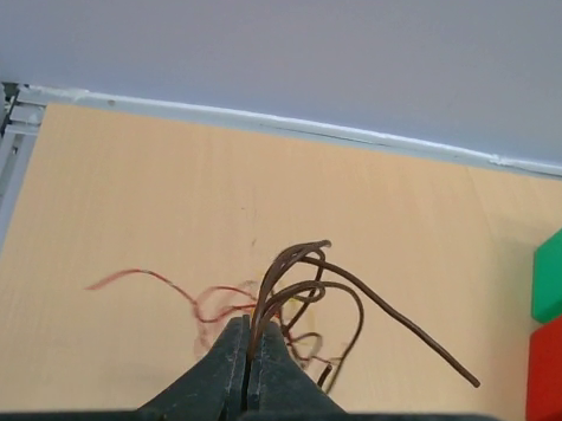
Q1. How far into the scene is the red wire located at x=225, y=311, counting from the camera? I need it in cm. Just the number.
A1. 40.6

